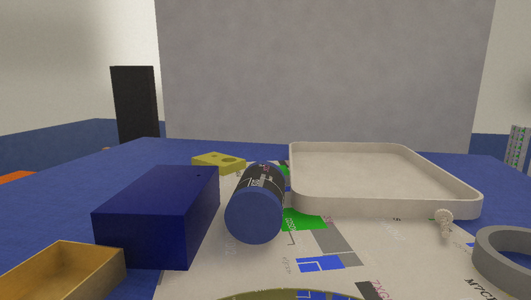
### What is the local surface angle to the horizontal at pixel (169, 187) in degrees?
Approximately 0 deg

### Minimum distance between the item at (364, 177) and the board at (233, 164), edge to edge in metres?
Approximately 0.08 m

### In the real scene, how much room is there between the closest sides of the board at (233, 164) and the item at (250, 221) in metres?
Approximately 0.08 m

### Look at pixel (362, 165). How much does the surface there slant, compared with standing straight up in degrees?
Approximately 90 deg

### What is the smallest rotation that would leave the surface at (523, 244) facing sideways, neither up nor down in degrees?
Approximately 0 deg

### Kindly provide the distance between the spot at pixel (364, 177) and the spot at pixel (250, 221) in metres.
Approximately 0.27 m

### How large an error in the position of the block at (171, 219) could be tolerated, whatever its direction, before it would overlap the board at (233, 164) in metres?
Approximately 0.11 m

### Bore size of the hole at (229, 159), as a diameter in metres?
Approximately 0.03 m

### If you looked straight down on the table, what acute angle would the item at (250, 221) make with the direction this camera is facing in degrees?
Approximately 6 deg

